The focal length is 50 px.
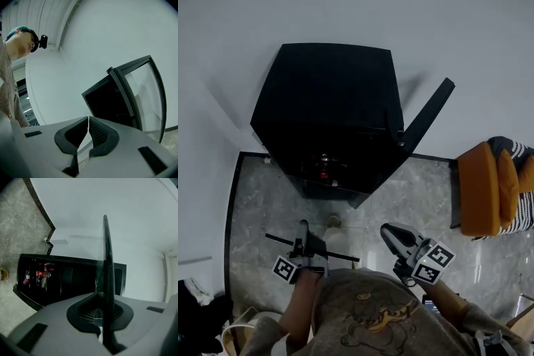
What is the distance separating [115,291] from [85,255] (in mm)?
601

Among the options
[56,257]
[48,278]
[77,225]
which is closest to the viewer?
[56,257]

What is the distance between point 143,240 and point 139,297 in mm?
1003

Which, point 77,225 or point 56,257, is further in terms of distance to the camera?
point 77,225

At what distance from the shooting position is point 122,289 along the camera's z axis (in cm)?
26.8

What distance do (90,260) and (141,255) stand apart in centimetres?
95.0

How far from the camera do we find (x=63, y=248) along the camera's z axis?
804mm

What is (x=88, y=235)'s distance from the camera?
2.437 ft

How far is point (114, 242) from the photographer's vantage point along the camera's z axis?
27.61 inches

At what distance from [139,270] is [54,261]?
109.7cm

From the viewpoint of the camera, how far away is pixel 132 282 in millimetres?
627

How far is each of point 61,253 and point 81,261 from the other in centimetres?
63.3

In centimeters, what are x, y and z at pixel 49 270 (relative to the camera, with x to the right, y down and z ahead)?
(-44.0, 3.6, 54.5)

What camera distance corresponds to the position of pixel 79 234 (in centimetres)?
75.3

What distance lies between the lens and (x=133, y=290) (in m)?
0.610

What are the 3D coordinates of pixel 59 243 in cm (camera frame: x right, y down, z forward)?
(-49.5, -38.5, 83.5)

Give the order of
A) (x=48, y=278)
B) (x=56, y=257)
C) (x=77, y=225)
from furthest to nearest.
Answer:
(x=77, y=225) → (x=48, y=278) → (x=56, y=257)

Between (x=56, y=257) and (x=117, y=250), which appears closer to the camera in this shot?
(x=56, y=257)

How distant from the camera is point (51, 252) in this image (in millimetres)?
825

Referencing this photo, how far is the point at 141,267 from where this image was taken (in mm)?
634

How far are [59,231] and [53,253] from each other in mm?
386

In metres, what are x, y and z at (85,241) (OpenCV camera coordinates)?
(-0.053, -0.377, 0.775)

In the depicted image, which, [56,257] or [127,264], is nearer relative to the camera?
[56,257]
